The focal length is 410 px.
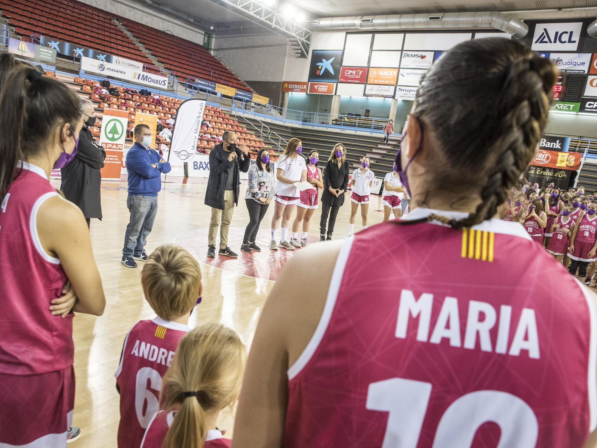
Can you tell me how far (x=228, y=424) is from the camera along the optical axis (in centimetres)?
229

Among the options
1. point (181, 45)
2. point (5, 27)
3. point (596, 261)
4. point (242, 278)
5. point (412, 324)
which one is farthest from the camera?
point (181, 45)

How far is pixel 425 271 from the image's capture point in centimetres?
58

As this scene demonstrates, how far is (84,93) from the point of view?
44.8 feet

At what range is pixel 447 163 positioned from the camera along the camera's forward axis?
24.5 inches

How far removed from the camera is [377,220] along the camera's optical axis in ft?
34.1

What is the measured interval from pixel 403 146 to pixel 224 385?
0.77 metres

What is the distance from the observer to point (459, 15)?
17175 millimetres

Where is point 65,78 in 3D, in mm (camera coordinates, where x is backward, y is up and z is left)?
(-13562, 4883, 7808)

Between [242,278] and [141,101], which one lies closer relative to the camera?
[242,278]

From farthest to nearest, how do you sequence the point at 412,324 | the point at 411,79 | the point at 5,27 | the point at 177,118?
the point at 411,79 > the point at 5,27 > the point at 177,118 > the point at 412,324

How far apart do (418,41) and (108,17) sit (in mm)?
15479

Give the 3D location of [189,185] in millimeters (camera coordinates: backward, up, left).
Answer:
(-11627, 1098, 3110)

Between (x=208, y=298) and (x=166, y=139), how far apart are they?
10.9 metres

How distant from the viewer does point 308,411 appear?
617mm

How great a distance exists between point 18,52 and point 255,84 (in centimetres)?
1517

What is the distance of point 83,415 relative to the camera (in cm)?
218

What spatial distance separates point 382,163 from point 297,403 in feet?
64.1

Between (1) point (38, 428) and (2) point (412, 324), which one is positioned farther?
(1) point (38, 428)

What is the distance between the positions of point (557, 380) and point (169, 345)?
1.19 meters

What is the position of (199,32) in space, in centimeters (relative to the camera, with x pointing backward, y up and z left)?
(-2574, 1204, 623)

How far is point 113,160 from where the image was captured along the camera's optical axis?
998 cm

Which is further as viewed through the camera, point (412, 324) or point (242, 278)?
point (242, 278)
